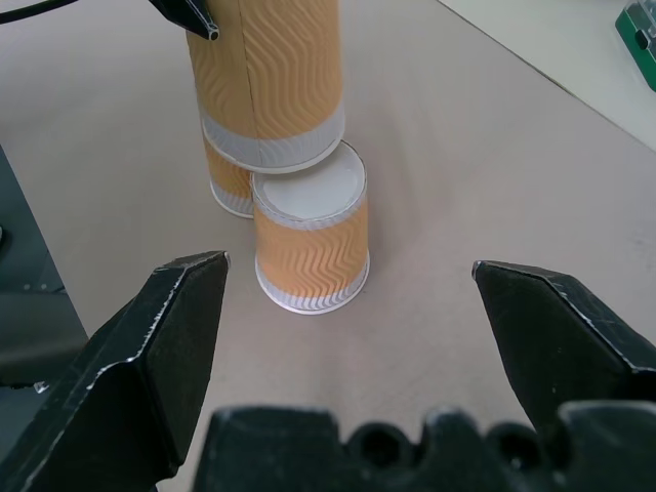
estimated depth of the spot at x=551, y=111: 32.6 cm
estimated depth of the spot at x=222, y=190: 25.6 cm
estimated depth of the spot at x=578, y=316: 6.6 cm
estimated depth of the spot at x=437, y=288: 24.7 cm
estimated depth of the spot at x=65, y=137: 30.2 cm
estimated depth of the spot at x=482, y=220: 27.2 cm
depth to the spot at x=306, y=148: 17.1 cm
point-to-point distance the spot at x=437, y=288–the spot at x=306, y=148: 12.7 cm
